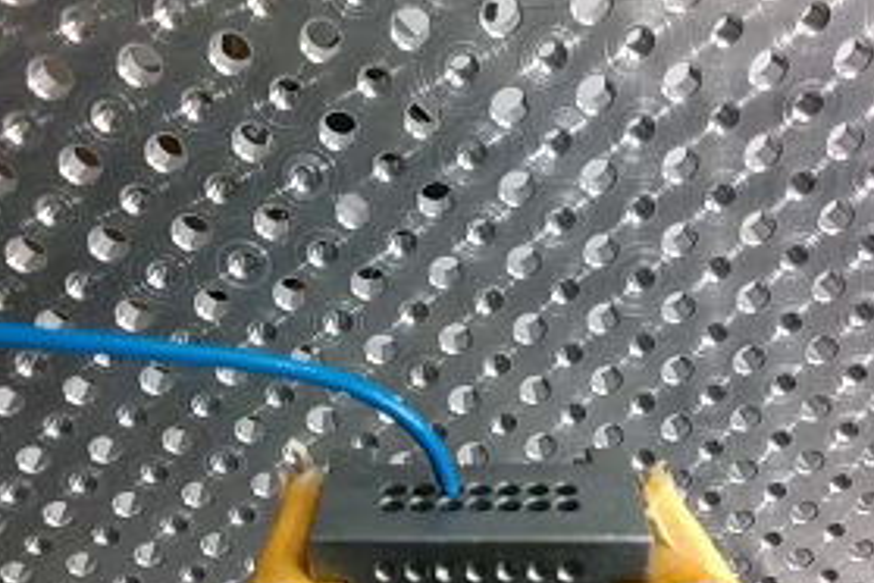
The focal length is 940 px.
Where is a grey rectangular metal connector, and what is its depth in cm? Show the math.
Location: (537, 540)
Opposite edges: (314, 532), (650, 532)
Size in the image = 650 - 314 = 336 px
True size: about 4.0 cm
Depth = focal length * true size / size in the image = 940 * 4.0 / 336 = 11.2 cm
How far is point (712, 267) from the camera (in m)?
0.25
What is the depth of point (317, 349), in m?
0.25
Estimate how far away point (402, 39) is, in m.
0.21
